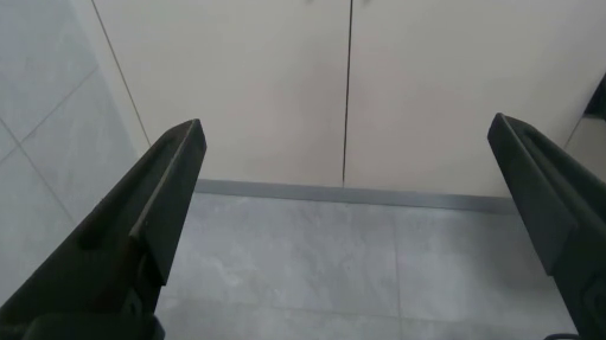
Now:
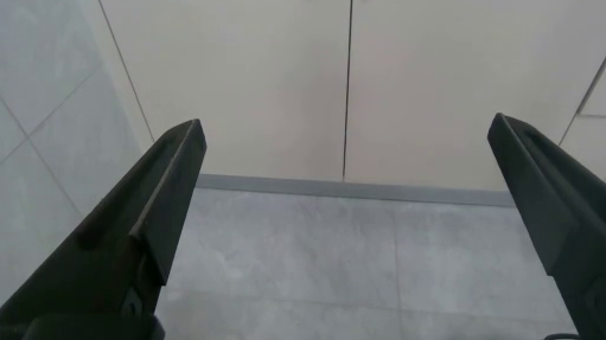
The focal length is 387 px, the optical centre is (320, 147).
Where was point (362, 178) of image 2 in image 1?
[362, 183]
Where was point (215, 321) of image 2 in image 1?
[212, 330]
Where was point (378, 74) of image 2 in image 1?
[379, 78]
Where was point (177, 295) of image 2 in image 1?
[174, 303]
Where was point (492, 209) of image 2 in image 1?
[496, 214]
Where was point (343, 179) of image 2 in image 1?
[343, 184]
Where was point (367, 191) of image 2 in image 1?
[367, 196]
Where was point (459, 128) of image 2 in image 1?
[461, 133]
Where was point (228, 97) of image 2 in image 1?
[225, 102]
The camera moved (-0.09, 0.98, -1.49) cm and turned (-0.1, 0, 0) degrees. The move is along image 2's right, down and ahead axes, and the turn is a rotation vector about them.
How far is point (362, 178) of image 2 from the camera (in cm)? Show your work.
Same point in image 1: (362, 183)
Lens distortion: small
Corrected for the turn = (362, 183) rotated by (0.1, 0, 0) degrees = (362, 182)
Parallax in y = 182 − 178 = 4 px, too small to triangulate
Depth ≈ 86.3 cm
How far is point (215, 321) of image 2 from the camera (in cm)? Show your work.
Same point in image 1: (212, 330)
Lens distortion: small
Corrected for the turn = (212, 330) rotated by (0.1, 0, 0) degrees = (212, 329)
Parallax in y = 329 − 321 = 8 px, too small to triangulate
Depth ≈ 78.1 cm
